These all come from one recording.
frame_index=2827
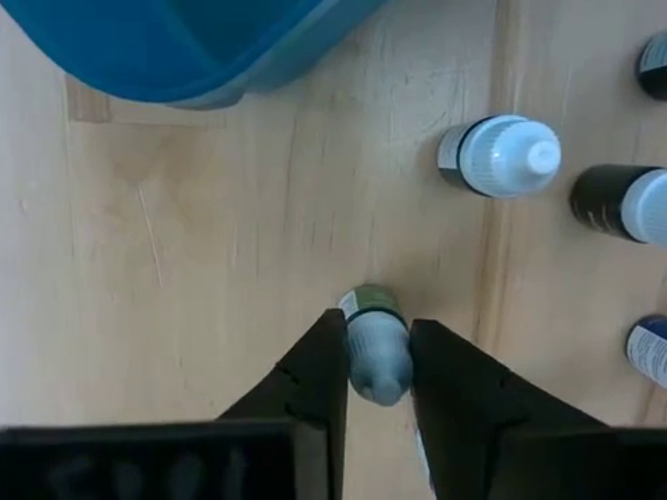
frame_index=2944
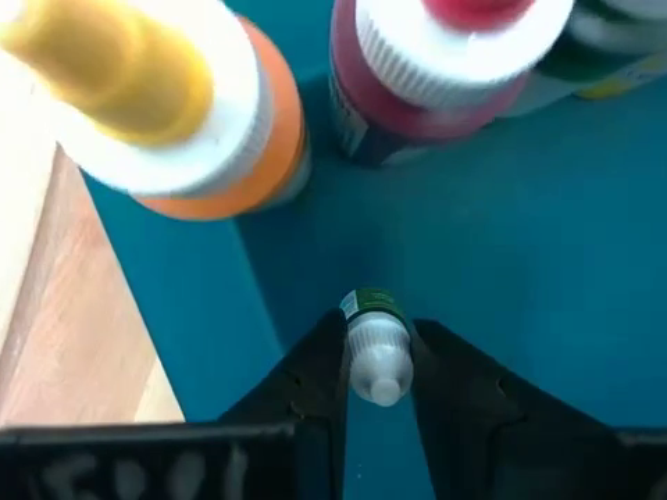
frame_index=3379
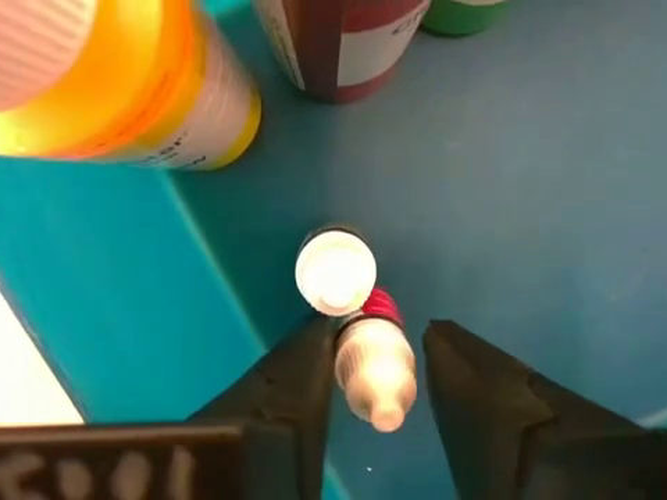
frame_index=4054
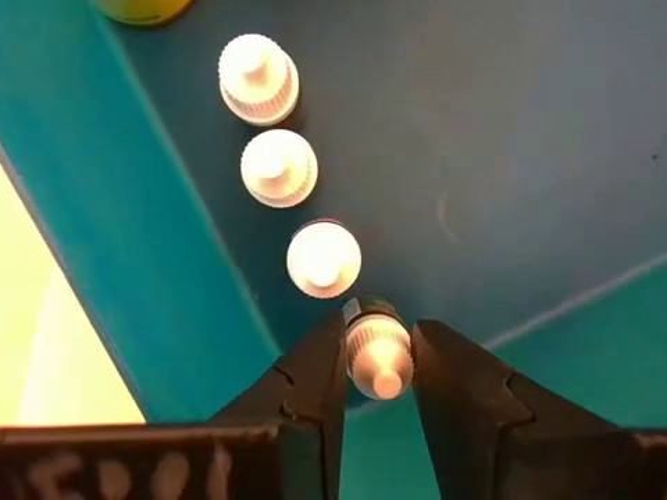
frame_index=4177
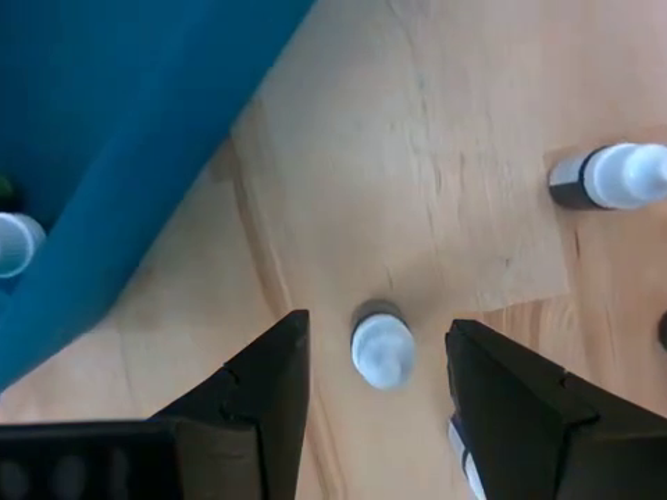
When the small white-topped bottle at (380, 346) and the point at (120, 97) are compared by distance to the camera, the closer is the small white-topped bottle at (380, 346).
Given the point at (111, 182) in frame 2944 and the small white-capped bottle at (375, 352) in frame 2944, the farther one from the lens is the small white-capped bottle at (375, 352) in frame 2944.
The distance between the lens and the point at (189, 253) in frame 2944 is 11.1 cm.
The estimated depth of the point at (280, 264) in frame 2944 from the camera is 15.4 cm.
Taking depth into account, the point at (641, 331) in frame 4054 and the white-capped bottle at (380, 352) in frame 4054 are 10.0 cm apart.
